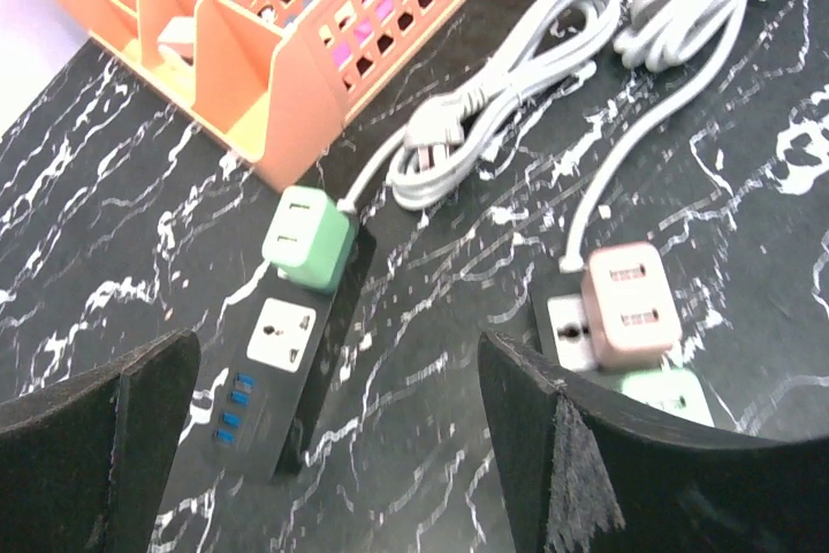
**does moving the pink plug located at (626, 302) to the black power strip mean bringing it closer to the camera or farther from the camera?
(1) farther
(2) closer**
1

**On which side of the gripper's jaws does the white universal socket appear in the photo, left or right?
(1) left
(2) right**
1

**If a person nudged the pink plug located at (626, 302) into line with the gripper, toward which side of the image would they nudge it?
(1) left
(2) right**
1

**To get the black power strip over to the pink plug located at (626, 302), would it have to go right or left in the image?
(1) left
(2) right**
2

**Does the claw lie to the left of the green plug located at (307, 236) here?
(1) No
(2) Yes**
1

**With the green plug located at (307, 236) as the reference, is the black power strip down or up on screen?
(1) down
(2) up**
1

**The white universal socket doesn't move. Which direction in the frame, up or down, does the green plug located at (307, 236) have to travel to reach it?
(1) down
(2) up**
1

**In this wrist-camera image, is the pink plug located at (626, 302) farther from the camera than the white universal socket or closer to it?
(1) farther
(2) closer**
2

